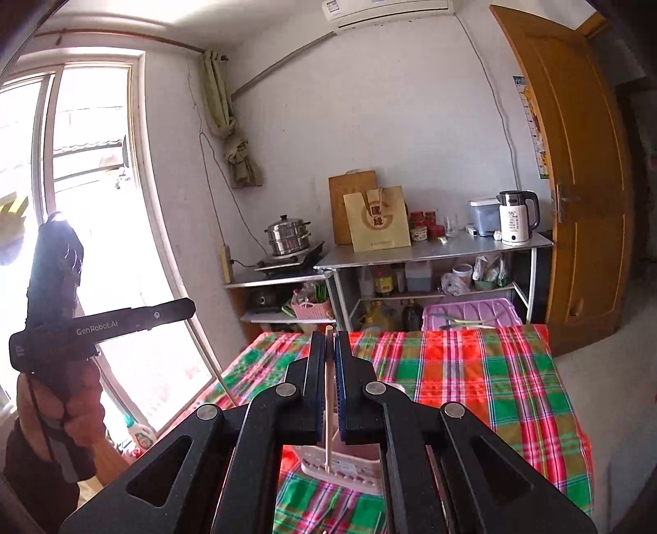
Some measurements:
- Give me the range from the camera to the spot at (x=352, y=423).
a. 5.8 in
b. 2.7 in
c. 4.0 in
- b.
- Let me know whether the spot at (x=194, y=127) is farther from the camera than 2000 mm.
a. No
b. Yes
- a.
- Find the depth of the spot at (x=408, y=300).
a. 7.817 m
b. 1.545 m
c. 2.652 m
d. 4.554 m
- b.
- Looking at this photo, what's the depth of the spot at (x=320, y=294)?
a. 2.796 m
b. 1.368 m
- b.
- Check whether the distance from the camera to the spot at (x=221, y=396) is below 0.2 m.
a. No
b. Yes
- a.
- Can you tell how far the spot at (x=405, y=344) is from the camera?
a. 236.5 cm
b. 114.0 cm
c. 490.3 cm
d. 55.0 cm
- d.
